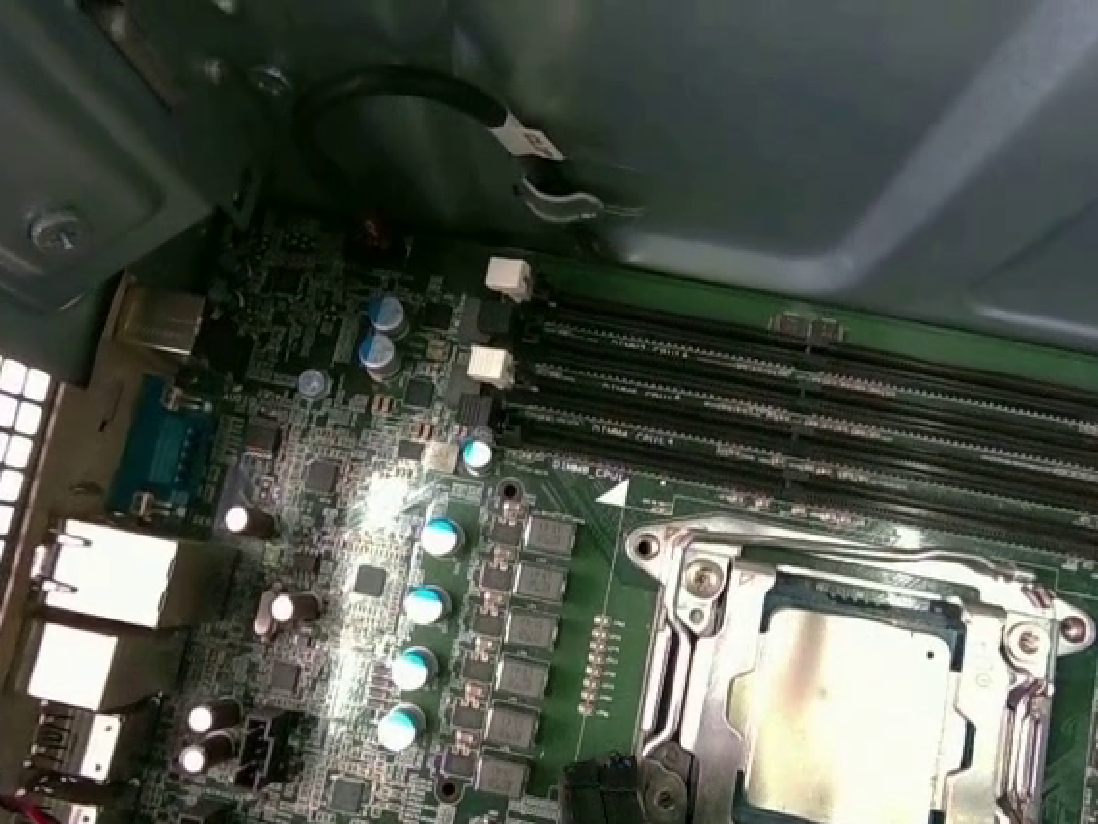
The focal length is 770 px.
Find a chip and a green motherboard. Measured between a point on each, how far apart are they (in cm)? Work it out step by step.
Chip: at (510, 724), depth ≈ 16.0 cm
Green motherboard: at (352, 464), depth ≈ 17.5 cm
Difference across the image ≈ 6.6 cm
Depth difference = 17.5 − 16.0 = 1.5 cm
Straight-line distance = √(difference across the image² + depth difference²) = √(6.6² + 1.5²) = 6.8 cm
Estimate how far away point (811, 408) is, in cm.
17.1
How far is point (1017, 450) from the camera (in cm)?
16.9
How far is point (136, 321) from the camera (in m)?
0.155
